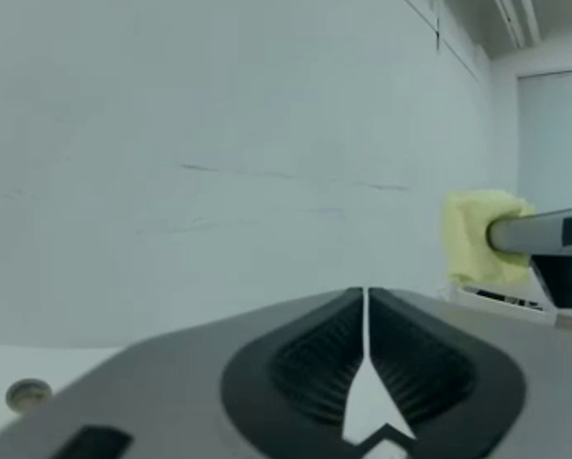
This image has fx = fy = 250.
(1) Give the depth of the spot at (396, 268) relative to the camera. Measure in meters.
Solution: The depth is 1.191 meters.
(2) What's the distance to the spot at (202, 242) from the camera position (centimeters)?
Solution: About 70.9 centimeters from the camera.
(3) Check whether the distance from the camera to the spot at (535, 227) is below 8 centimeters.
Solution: no
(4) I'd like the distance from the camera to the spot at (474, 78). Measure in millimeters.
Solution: Looks like 1496 millimeters.
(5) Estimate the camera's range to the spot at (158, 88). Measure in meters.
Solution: Maybe 0.567 meters.
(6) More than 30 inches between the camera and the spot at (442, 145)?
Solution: yes
